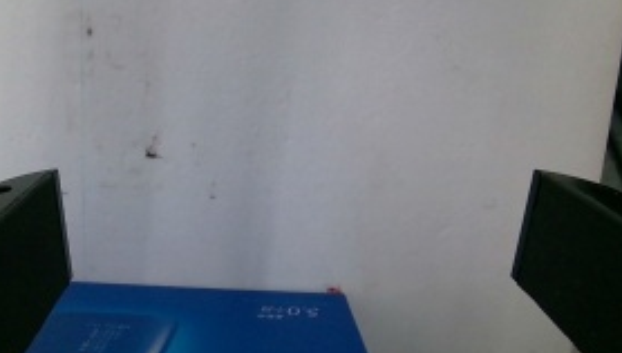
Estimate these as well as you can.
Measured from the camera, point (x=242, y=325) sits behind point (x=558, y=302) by 145 mm.
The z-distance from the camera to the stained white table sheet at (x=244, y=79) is 270 mm.
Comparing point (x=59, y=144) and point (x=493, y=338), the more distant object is point (x=493, y=338).
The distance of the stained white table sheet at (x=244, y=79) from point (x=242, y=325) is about 133 mm.
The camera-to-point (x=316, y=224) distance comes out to 287 mm.
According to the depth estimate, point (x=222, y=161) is 276 mm from the camera.
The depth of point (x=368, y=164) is 284 mm.
